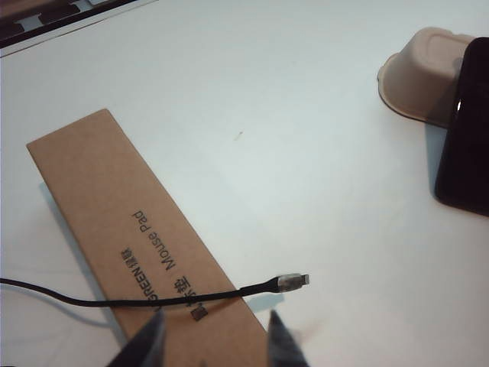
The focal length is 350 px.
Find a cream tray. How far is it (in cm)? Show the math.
Position in the image: (419, 72)
Edge pixels: (407, 117), (434, 28)
Size in pixels = √((434 - 407)² + (117 - 28)²) = 93 px
Physical size ≈ 10.3 cm
Distance from the camera = focal length · physical size / size in pixels = 350 · 10.3 / 93 = 38.8 cm
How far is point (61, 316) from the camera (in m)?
0.265
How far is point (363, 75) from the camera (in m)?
0.418
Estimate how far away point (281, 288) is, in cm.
22.0
